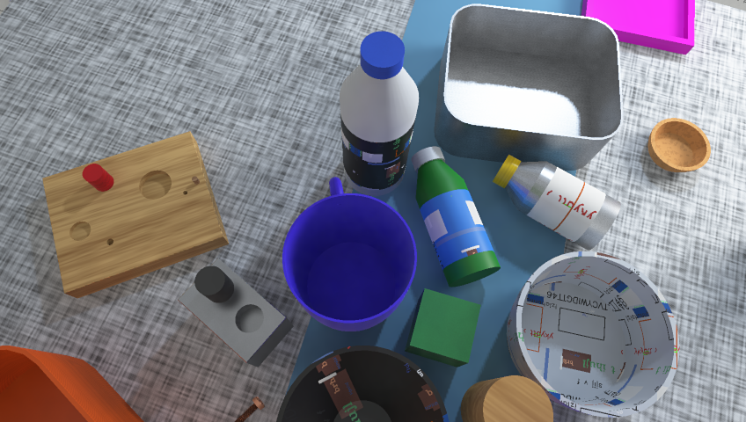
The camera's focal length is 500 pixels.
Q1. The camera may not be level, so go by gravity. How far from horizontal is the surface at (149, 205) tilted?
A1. 0 deg

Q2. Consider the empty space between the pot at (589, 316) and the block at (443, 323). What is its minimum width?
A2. 2.7 cm

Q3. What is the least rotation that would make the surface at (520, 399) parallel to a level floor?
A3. 0 deg

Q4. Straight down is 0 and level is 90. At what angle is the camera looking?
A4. 21 deg

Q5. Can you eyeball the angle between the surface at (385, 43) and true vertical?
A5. 90 deg

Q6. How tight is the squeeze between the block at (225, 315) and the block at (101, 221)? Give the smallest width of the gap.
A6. 2.7 cm

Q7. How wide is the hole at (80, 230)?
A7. 1.9 cm

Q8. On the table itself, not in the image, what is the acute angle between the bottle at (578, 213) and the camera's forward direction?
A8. 61 deg

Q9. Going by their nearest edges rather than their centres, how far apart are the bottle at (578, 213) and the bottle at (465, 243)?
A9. 2.7 cm

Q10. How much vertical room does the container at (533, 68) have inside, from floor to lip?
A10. 6.2 cm

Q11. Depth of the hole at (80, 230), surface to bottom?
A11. 0.5 cm

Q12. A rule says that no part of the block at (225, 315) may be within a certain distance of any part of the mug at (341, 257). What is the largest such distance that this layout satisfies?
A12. 1.6 cm

